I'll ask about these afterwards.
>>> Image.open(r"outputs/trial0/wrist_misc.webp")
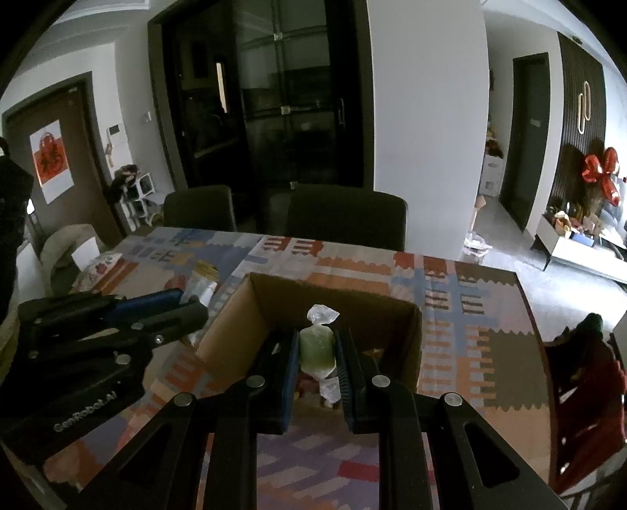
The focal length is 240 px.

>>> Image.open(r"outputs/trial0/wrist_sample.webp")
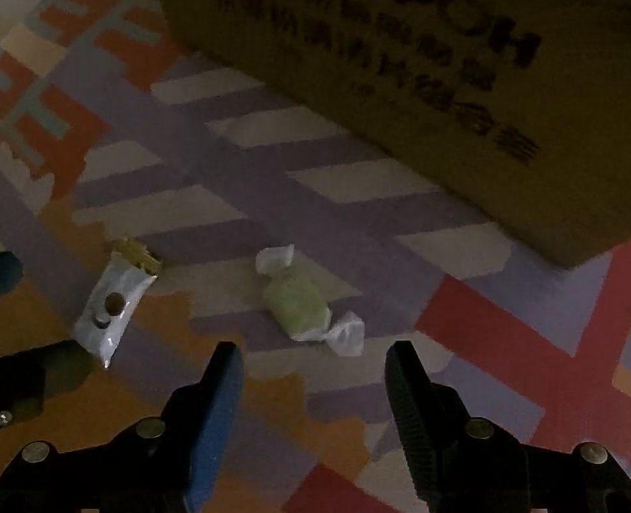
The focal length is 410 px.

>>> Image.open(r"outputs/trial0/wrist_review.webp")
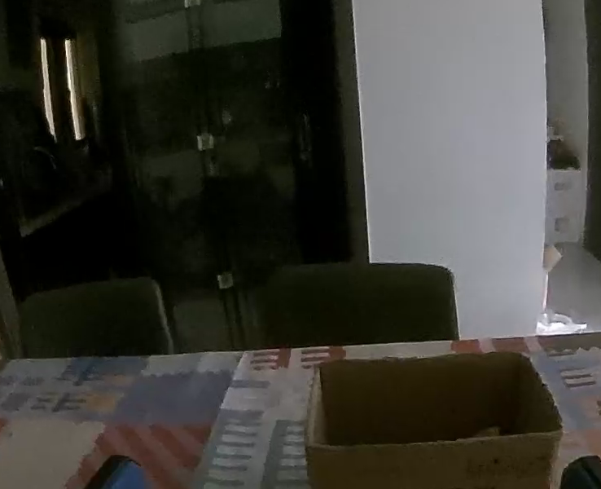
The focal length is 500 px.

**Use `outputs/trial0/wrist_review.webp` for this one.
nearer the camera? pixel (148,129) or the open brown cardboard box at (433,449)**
the open brown cardboard box at (433,449)

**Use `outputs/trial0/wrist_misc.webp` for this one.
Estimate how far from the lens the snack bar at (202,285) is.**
13.8 cm

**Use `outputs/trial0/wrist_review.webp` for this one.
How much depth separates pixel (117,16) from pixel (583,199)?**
181.6 cm

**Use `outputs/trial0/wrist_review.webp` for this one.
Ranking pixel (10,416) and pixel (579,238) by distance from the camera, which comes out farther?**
pixel (579,238)

